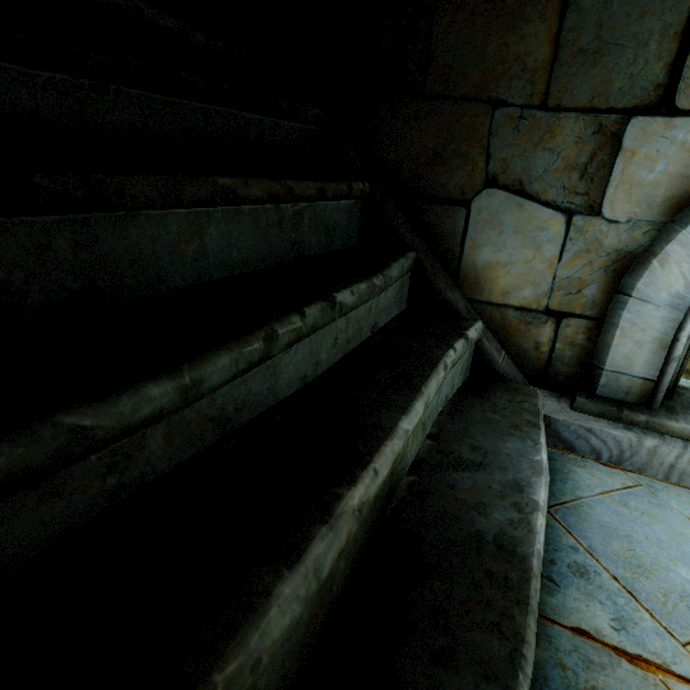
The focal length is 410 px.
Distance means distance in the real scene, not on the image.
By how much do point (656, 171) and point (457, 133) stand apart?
0.85 m

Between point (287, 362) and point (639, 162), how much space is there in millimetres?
1684

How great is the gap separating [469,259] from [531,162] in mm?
505

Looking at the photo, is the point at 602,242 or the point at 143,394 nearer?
the point at 143,394

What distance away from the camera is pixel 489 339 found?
2.01 metres

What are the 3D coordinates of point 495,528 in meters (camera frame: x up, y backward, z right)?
(-0.47, -1.04, 0.39)

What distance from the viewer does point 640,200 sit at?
5.52 feet

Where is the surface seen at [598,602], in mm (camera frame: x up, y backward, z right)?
(-742, -1155, 729)

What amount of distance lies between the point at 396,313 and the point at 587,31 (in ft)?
4.42

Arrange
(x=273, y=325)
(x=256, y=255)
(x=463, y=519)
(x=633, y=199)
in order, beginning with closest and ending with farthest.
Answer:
(x=273, y=325) < (x=463, y=519) < (x=256, y=255) < (x=633, y=199)

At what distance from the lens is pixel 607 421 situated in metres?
1.80

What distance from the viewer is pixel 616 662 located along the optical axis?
3.31ft

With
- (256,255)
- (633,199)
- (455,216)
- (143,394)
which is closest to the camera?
(143,394)

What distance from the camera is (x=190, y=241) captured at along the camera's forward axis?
3.50ft

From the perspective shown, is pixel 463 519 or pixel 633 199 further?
pixel 633 199

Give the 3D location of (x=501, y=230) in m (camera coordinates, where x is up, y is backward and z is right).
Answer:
(0.56, -1.97, 0.76)

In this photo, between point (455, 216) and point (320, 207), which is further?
point (455, 216)

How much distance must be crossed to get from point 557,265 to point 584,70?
792mm

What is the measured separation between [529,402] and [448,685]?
1220 millimetres

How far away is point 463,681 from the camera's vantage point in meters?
0.71

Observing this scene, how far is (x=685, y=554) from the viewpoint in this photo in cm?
133

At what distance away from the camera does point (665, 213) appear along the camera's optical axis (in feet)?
5.45

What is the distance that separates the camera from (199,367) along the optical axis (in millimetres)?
763
